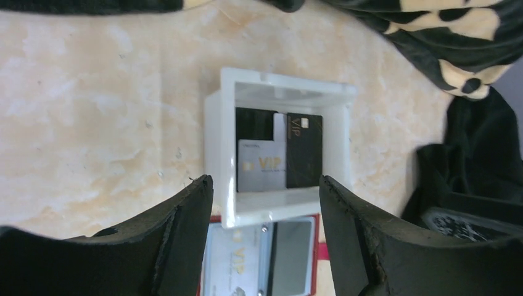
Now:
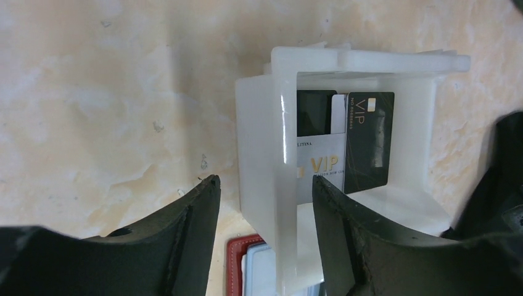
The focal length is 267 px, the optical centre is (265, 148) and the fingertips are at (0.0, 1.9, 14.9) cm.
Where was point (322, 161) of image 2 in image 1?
[268, 161]
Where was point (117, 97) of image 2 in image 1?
[123, 102]
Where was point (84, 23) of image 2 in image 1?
[108, 55]
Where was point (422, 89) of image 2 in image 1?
[338, 113]
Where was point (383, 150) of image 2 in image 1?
[317, 158]
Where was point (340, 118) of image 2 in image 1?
[281, 130]
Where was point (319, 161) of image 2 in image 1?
[265, 160]
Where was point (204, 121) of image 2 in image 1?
[181, 124]
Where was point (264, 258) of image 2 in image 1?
[221, 234]
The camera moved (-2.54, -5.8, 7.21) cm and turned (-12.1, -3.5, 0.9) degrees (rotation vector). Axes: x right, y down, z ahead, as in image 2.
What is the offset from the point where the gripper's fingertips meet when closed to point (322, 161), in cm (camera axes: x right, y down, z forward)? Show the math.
In image 1: (268, 161)
Lens distortion: small
Without the rotation = (268, 161) rotated by (12.1, 3.5, -0.9) degrees = (284, 104)
Parallax in y = 104 − 161 = -57 px
Pixels from centre = 104 − 148 = -44 px
Depth = (focal length × move down − pixels from centre × move ahead) / parallax = (267 × (-5.8) − (-44) × 7.21) / (-57) = (-1548.6 − (-317.24)) / (-57) = -1231.36 / (-57) = 21.6 cm
Right of the camera = (x − centre x) × depth / focal length = (322 − 265) × 21.6 / 267 = 4.6 cm
Down from the camera = (y − centre y) × depth / focal length = (161 − 148) × 21.6 / 267 = 1.1 cm
From the fingertips = (right, down, depth) − fingertips = (4.6, 1.1, 21.6) − (0.0, 1.9, 14.9) = (4.6, -0.8, 6.7) cm
Between the fingers? no
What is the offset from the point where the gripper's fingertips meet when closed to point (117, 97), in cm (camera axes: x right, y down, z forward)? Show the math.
In image 1: (123, 102)
Lens distortion: small
Without the rotation = (123, 102) rotated by (12.1, 3.5, -0.9) degrees = (134, 46)
Parallax in y = 46 − 97 = -51 px
Pixels from centre = 46 − 148 = -102 px
Depth = (focal length × move down − pixels from centre × move ahead) / parallax = (267 × (-5.8) − (-102) × 7.21) / (-51) = (-1548.6 − (-735.42)) / (-51) = -813.18 / (-51) = 15.9 cm
Right of the camera = (x − centre x) × depth / focal length = (117 − 265) × 15.9 / 267 = -8.8 cm
Down from the camera = (y − centre y) × depth / focal length = (97 − 148) × 15.9 / 267 = -3.0 cm
From the fingertips = (right, down, depth) − fingertips = (-8.8, -3.0, 15.9) − (0.0, 1.9, 14.9) = (-8.8, -4.9, 1.0) cm
Between the fingers? no
